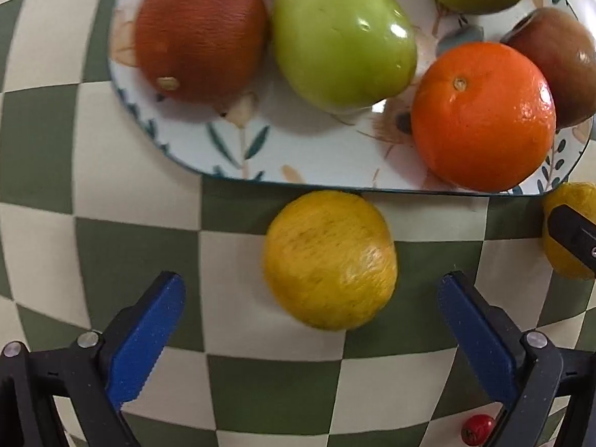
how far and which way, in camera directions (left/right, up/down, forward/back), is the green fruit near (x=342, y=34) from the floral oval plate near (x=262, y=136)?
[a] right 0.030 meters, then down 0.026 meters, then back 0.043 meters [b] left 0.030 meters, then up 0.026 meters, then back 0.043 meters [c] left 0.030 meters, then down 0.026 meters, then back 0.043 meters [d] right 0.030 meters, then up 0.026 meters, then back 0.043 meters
[d]
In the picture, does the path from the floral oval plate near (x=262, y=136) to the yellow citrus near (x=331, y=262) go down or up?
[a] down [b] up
[a]
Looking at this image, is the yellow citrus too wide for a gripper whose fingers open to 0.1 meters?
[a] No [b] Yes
[a]
